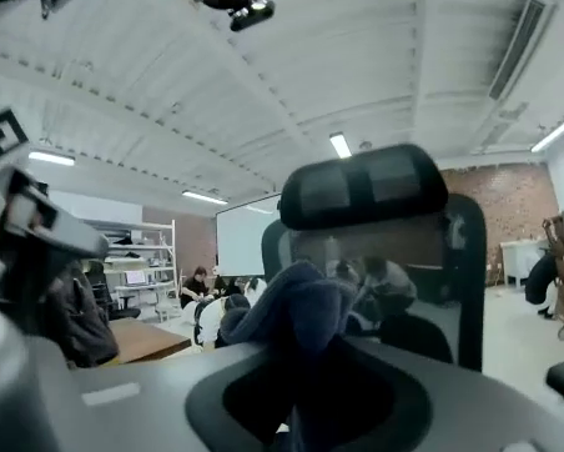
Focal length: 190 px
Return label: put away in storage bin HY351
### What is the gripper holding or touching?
A dark blue cloth

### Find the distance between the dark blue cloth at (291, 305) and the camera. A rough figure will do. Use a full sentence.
The z-distance from the camera to the dark blue cloth at (291, 305) is 88 mm.

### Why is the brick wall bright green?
It isn't; it's reddish-brown

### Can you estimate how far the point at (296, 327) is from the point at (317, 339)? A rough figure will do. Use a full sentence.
The 3D distance between the point at (317, 339) and the point at (296, 327) comes to 12 mm.

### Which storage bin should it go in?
It should go in storage bin HY351.

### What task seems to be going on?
The gripper seems to be picking up or moving a piece of fabric near an office chair.

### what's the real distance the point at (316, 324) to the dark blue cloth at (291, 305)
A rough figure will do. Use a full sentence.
The distance separating the point at (316, 324) and the dark blue cloth at (291, 305) is roughly 15 mm.

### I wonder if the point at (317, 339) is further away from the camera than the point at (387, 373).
Yes.

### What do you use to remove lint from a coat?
A lint roller

